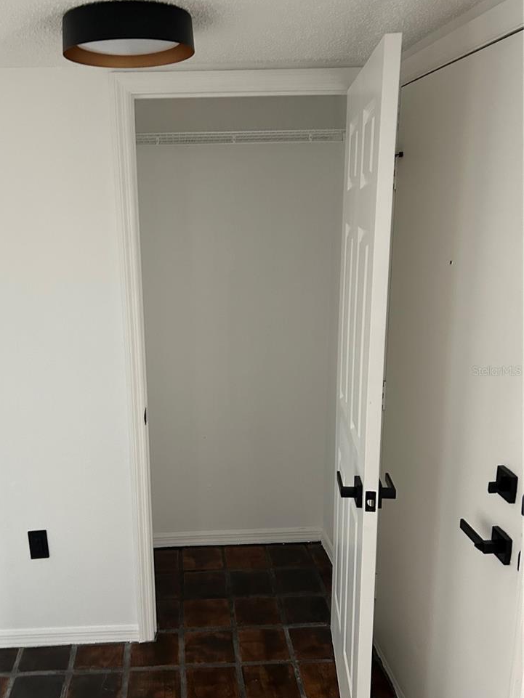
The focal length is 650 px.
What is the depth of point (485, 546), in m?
1.552
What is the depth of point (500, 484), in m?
1.476
